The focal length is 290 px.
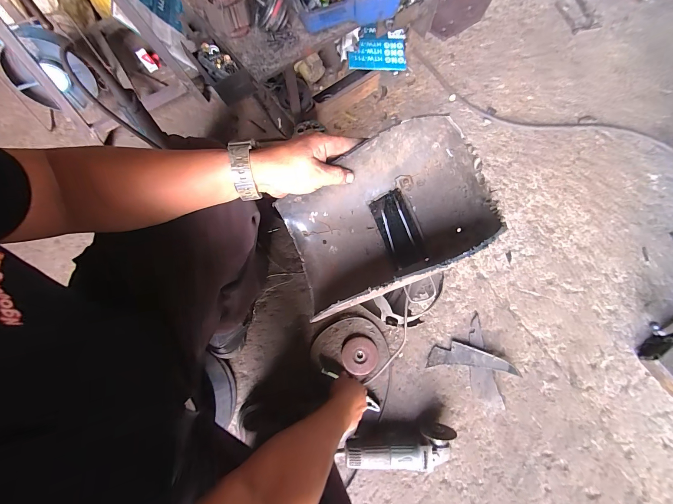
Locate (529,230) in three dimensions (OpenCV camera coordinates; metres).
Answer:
(0.587, -0.065, 0.869)

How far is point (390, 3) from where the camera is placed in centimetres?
63.3

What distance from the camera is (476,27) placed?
109.6 cm

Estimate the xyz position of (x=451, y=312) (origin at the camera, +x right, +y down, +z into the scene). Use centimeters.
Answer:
(32.2, 17.0, 79.8)

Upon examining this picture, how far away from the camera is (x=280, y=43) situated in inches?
25.76

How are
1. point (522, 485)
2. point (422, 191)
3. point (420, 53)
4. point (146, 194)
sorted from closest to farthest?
point (146, 194) < point (422, 191) < point (522, 485) < point (420, 53)

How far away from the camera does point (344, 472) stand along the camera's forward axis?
2.249 ft

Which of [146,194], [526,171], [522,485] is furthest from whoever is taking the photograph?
[526,171]

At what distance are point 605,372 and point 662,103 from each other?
3.253 feet

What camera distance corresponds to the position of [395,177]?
40.2 cm

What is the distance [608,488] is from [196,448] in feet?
3.078

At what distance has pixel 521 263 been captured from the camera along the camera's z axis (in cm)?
83.5

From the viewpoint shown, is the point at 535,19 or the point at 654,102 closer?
the point at 654,102

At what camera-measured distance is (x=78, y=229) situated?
342mm

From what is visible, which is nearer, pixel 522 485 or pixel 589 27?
pixel 522 485

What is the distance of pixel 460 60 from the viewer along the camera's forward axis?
1047mm

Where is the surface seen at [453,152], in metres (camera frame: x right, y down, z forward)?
(0.143, -0.122, 0.349)

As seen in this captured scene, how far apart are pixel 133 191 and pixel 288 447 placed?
0.358 m

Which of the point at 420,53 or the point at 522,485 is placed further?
the point at 420,53

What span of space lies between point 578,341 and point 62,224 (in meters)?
1.101

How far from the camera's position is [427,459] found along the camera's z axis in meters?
0.643

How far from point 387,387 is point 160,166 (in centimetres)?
69.9

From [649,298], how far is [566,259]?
237mm
